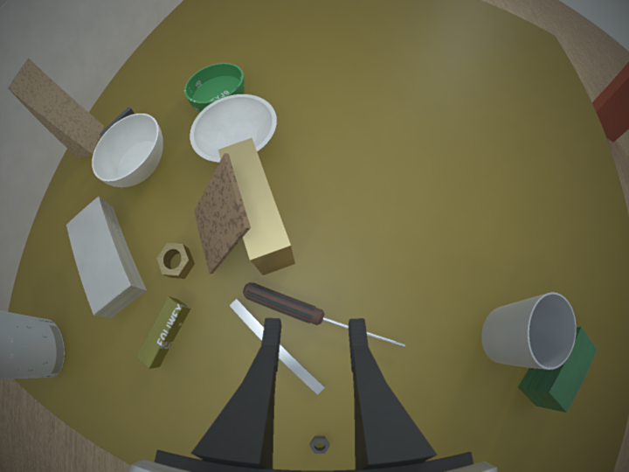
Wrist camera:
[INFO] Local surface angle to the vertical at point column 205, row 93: 90°
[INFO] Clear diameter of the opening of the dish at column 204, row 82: 77 millimeters
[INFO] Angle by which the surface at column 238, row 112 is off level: 40°
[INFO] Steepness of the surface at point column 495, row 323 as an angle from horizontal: 88°
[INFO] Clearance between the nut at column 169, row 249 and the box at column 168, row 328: 21 millimeters
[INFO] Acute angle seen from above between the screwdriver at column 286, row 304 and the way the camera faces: 71°
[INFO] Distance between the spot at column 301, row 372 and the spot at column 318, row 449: 79 millimeters
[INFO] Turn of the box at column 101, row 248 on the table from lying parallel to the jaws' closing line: 53°
